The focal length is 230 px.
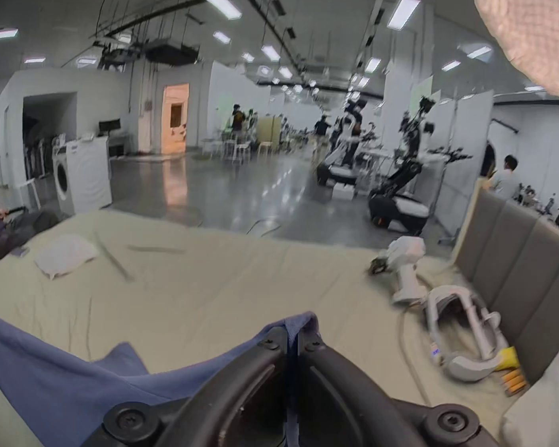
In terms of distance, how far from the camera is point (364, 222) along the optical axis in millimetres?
2428

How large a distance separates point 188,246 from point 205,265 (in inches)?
5.79

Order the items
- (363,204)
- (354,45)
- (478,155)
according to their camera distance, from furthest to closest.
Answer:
1. (354,45)
2. (363,204)
3. (478,155)

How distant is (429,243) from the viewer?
79.77 inches

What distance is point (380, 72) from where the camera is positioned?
16.894ft

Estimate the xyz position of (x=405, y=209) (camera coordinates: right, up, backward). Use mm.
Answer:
(1298, 149, -2088)

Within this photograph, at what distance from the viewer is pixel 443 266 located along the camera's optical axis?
749 millimetres

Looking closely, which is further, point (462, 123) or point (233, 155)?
point (233, 155)

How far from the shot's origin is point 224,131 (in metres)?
6.030

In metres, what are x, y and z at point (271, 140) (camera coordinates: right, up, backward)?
(-0.253, 2.370, -6.183)

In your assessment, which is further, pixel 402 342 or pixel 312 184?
pixel 312 184

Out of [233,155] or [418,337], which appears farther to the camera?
[233,155]

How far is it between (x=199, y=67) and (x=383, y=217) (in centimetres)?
671.1

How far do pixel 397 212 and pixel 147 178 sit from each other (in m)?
3.945

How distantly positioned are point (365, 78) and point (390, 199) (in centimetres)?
535.4

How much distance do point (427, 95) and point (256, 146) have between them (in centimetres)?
470.0

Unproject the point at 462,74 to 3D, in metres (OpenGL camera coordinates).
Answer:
(4.921, 4.223, -3.909)

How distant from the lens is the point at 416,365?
14.73 inches

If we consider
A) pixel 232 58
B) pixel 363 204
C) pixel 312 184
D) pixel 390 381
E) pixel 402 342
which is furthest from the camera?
pixel 232 58

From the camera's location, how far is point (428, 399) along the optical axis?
291 mm

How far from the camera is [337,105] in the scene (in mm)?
5841

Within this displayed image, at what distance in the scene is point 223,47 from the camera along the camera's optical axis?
5.526 metres

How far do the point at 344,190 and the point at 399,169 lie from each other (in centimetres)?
104.8
